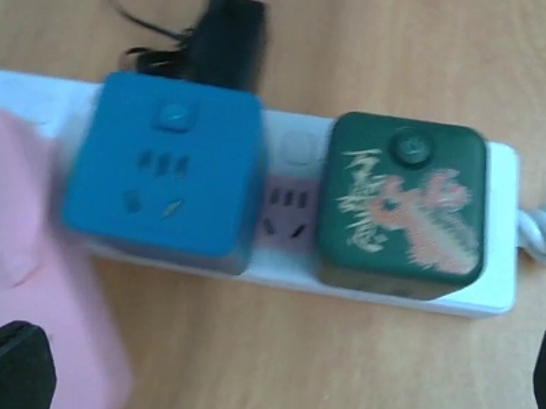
sensor-to-strip @ (500, 252) distance: 229 millimeters.
excess range of the spot at (313, 306) relative to the spot at (44, 325): 56 millimeters.
dist the strip @ (500, 252) to the spot at (223, 315): 128 millimeters.
the spot at (343, 340) ↔ the spot at (196, 71) distance: 138 millimeters.
closer: the spot at (196, 71) or the spot at (169, 8): The spot at (196, 71).
the spot at (459, 89) camera depth: 283 millimeters.
